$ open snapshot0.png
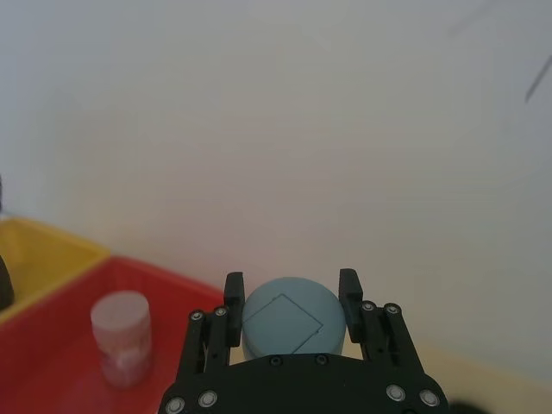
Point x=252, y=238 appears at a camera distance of four hundred sixteen millimetres.
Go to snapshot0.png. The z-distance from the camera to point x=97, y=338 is three hundred nine millimetres.
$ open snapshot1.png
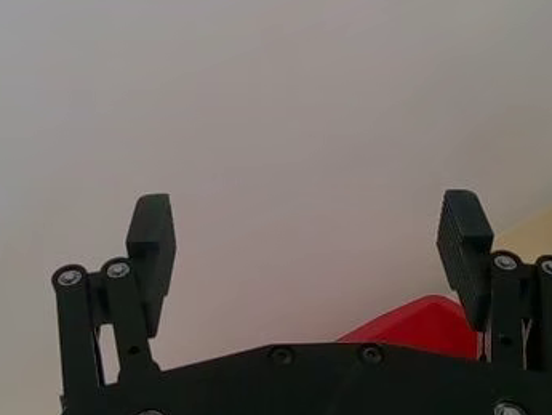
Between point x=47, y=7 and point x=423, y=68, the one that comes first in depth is point x=47, y=7.
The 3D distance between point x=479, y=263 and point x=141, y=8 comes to two hundred eighty-two millimetres.
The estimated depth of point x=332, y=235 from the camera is five hundred thirteen millimetres.
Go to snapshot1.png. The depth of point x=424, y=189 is five hundred fifty-eight millimetres.
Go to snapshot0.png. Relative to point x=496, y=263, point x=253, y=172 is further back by eighty-three millimetres.
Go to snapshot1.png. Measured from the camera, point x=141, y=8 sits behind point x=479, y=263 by two hundred twelve millimetres.
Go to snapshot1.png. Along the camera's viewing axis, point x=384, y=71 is four hundred eighty-seven millimetres out.
